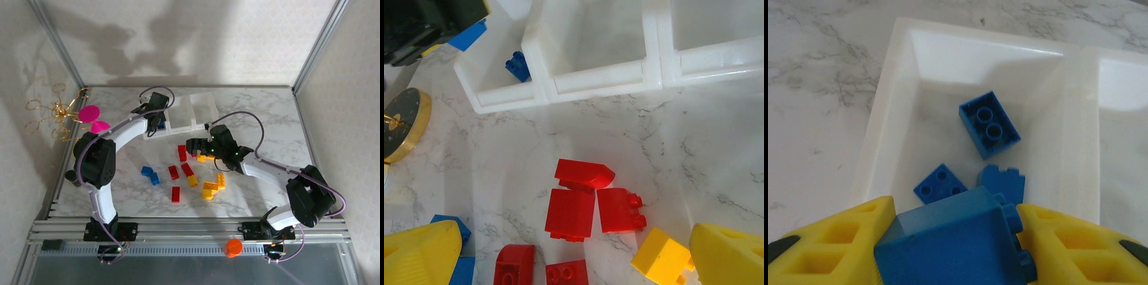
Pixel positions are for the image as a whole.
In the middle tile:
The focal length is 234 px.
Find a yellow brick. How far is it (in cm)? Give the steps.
Position in the image: (661, 258)
Endpoints: (641, 246), (681, 271)
Size in the image = √((681 − 641)² + (271 − 246)²) = 47 px
True size ≈ 3.3 cm
Depth = focal length × true size / size in the image = 234 × 3.3 / 47 = 16.4 cm
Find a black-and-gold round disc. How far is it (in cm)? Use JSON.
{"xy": [401, 122], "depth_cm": 43.8}
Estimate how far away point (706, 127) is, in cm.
20.3
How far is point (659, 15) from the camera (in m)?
0.178
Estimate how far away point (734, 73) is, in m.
0.181
